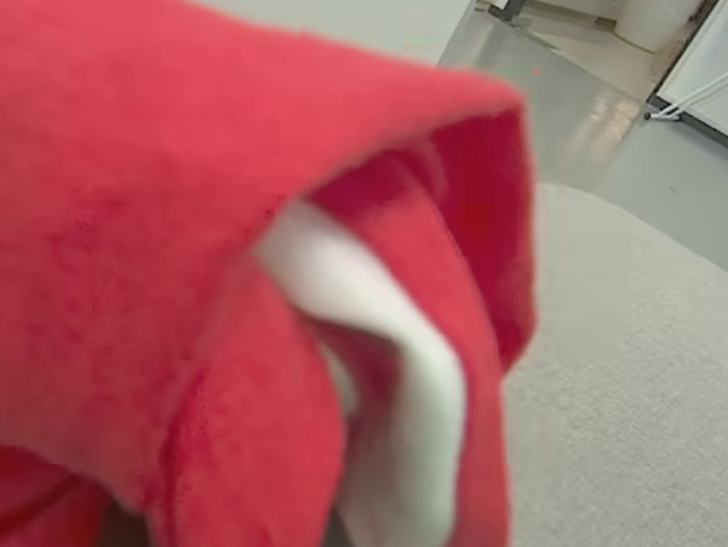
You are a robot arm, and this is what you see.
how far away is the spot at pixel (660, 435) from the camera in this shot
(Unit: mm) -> Approximately 521 millimeters.
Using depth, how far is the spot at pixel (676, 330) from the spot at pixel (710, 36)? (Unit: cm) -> Approximately 429.8 centimeters.
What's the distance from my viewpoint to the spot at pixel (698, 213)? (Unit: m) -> Approximately 3.307 meters.
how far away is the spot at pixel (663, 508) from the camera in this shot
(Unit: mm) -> Approximately 451 millimeters.
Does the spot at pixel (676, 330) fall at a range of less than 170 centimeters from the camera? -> Yes.
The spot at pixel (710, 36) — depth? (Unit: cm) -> Approximately 455.9 centimeters.
